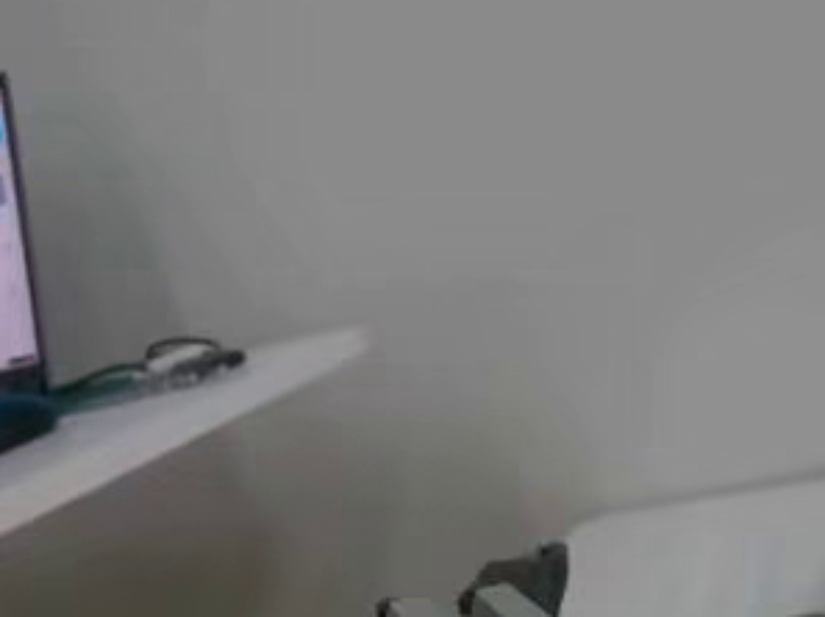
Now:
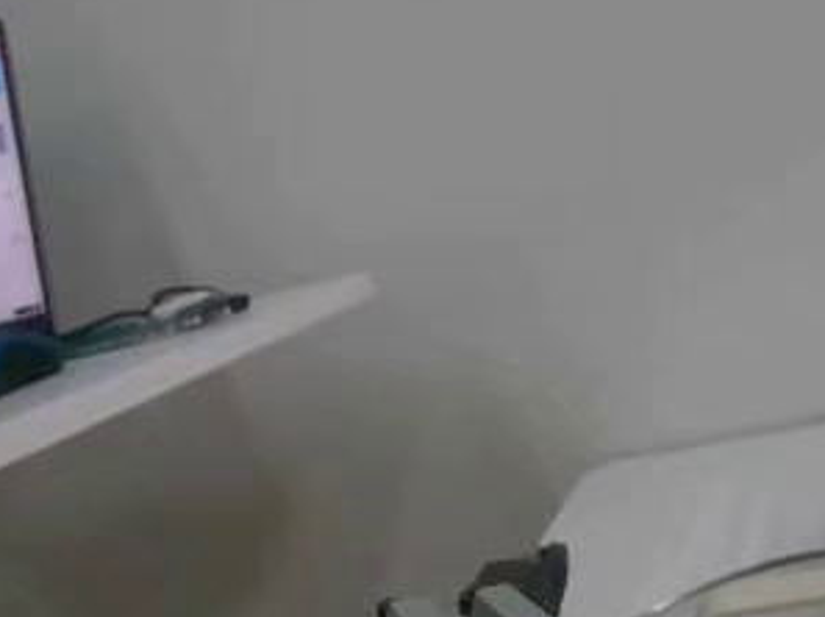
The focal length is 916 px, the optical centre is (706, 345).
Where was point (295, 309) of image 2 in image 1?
[291, 366]
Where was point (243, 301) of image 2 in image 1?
[238, 357]
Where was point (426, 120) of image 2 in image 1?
[424, 174]
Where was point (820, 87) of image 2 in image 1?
[814, 147]
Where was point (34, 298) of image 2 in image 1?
[29, 348]
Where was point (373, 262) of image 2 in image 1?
[368, 313]
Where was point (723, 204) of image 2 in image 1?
[717, 260]
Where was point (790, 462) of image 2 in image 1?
[782, 519]
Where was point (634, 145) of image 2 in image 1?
[630, 202]
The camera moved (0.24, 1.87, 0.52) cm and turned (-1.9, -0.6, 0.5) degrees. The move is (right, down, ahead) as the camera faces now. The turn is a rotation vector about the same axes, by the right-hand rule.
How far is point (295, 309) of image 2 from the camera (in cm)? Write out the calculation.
Same point in image 1: (291, 366)
Lens distortion: small
Corrected for the turn = (291, 366) rotated by (1.9, 0.6, -0.5) degrees = (303, 339)
Parallax in y = 339 - 309 = 30 px
Pixels from centre = 339 - 345 = -6 px
Depth = (focal length * move down - pixels from centre * move ahead) / parallax = (916 * 1.87 - (-6) * 0.52) / 30 = (1712.92 - (-3.12)) / 30 = 1716.04 / 30 = 57.2 cm
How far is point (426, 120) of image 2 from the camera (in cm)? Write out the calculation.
Same point in image 1: (424, 174)
Lens distortion: small
Corrected for the turn = (424, 174) rotated by (1.9, 0.6, -0.5) degrees = (431, 145)
Parallax in y = 145 - 120 = 25 px
Pixels from centre = 145 - 345 = -200 px
Depth = (focal length * move down - pixels from centre * move ahead) / parallax = (916 * 1.87 - (-200) * 0.52) / 25 = (1712.92 - (-104)) / 25 = 1816.92 / 25 = 72.7 cm
